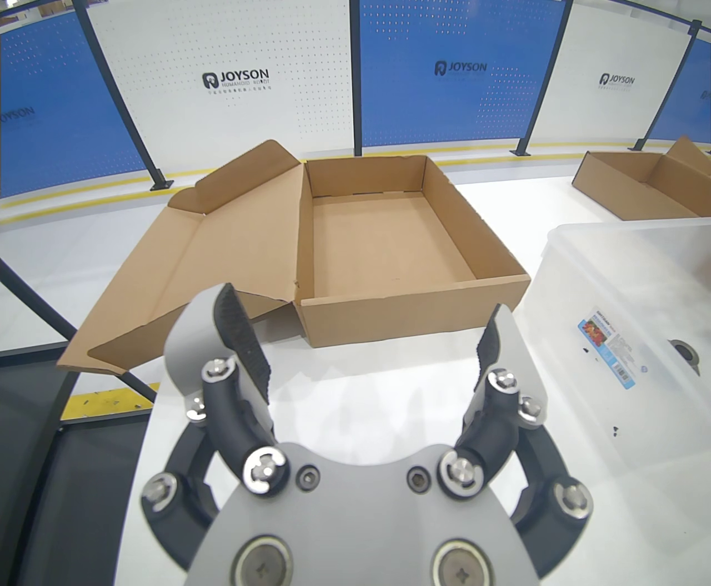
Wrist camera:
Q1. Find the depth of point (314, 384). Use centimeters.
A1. 25.3 cm

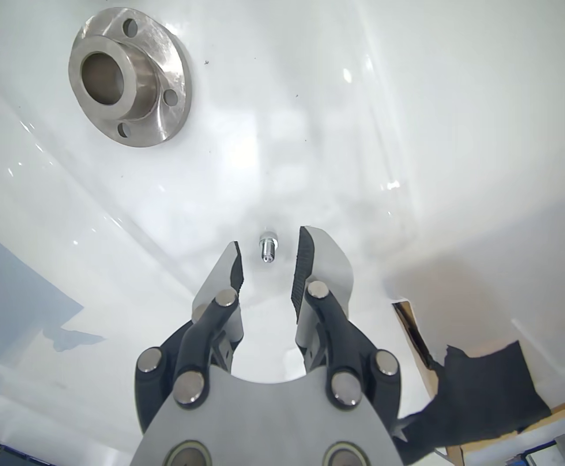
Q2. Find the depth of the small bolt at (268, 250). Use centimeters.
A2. 14.2 cm

